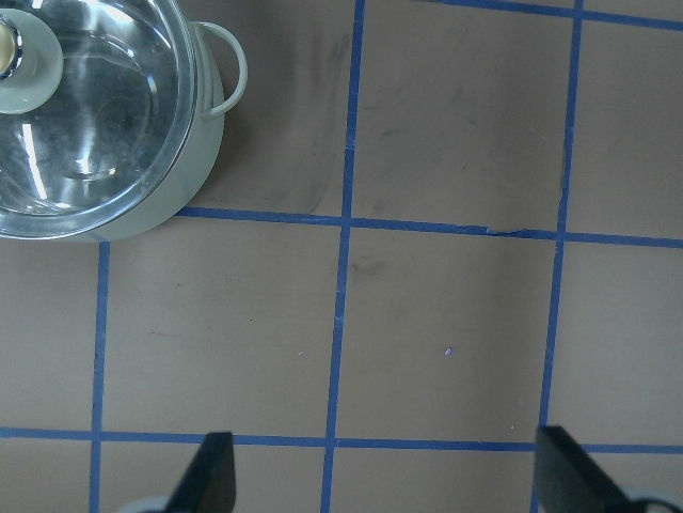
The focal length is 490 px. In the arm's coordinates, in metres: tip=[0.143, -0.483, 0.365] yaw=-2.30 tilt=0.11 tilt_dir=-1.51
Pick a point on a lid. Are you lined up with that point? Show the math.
Lid: pixel (98, 75)
Where the gripper would land: (329, 307)
Error right in the picture ≈ -0.193 m
Error up in the picture ≈ 0.208 m
Picture right, in the arm's axes = (cos(yaw), sin(yaw)) = (cos(-2.30), sin(-2.30)) = (-0.666, -0.746)
Picture up, in the arm's axes = (-sin(yaw), cos(yaw)) = (0.746, -0.666)
Move = error right · picture right + error up · picture up = -0.193 · (-0.666, -0.746) + 0.208 · (0.746, -0.666) = (0.284, 0.005) m
Goal = tip + move = (0.143, -0.483) + (0.284, 0.005) = (0.427, -0.478) m
Length of the move = √(0.284² + 0.005²) = 0.284 m
Lined up (within 0.02 m)? 0.284 ≥ 0.02, so no
